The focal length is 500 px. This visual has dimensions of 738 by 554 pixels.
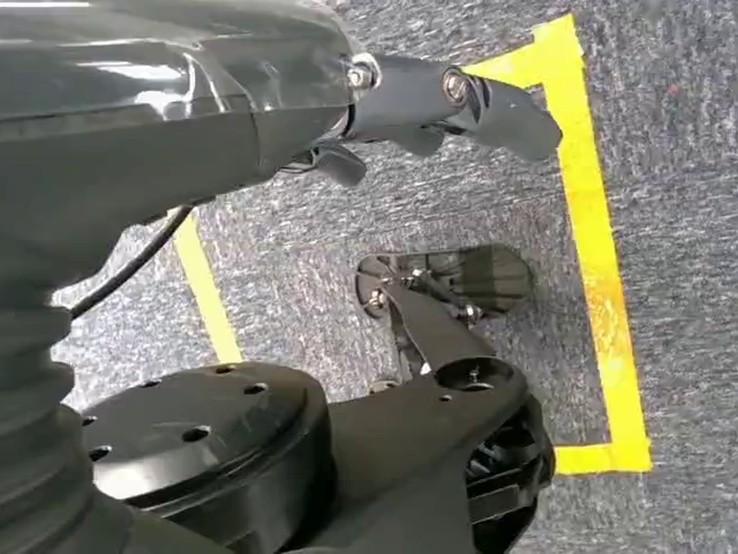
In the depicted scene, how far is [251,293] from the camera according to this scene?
0.398 metres

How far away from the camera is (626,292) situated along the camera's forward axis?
30.2cm

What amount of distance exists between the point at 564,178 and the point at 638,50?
8.0cm

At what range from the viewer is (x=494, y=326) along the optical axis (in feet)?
1.106

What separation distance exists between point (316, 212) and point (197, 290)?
129mm

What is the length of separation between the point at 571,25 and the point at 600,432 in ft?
0.858

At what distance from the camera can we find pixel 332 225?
1.181 ft

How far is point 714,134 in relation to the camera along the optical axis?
0.872 ft

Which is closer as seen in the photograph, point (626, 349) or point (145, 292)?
point (626, 349)

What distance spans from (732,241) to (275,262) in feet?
1.003

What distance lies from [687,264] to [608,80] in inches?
4.75

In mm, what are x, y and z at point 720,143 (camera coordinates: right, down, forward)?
(199, -76, 266)

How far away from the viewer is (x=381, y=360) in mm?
375

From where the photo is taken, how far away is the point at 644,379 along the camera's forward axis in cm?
31.1

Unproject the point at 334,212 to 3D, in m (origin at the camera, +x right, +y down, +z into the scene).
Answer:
(-0.024, -0.046, 0.357)

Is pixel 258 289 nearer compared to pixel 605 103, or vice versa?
pixel 605 103

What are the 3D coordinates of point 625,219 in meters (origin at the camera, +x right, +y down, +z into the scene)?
(0.157, -0.035, 0.292)

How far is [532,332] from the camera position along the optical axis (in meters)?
0.329

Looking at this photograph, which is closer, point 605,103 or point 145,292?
point 605,103

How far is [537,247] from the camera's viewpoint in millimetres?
315
